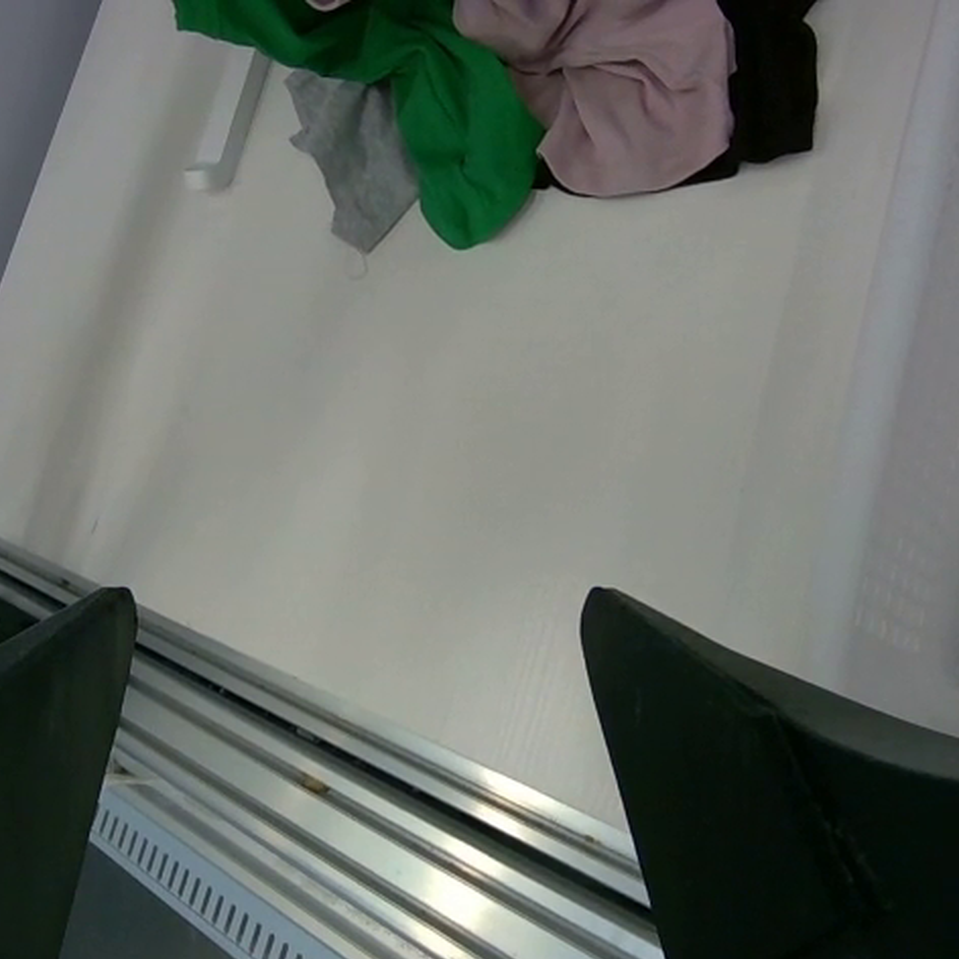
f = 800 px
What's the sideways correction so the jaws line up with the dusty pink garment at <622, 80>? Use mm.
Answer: 149 mm to the right
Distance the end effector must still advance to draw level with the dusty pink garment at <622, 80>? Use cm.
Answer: around 39 cm
